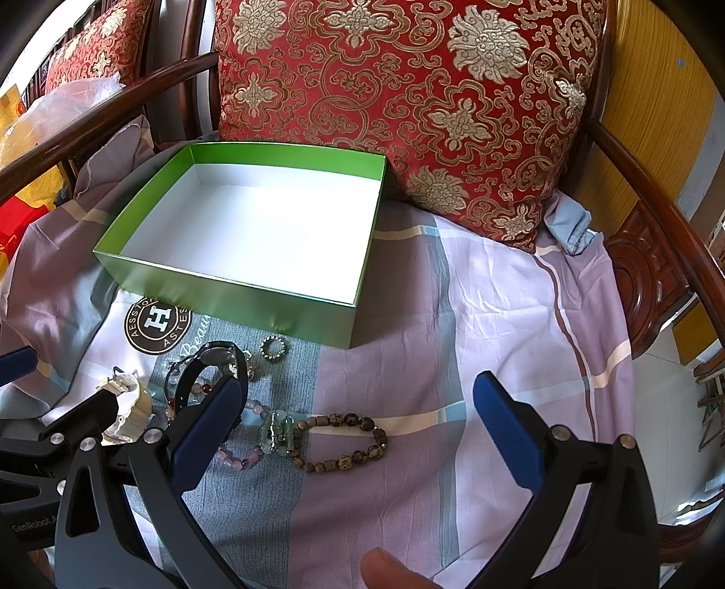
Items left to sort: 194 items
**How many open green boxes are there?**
There is one open green box.

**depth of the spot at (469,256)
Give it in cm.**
30.5

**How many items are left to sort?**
There are 194 items left to sort.

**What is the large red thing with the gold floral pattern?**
A cushion

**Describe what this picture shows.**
A gripper with blue-padded fingers is over a cloth-covered wooden seat holding an open green box, some bracelets and other small items, with patterned red cushions behind.

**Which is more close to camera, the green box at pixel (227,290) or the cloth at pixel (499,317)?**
green box

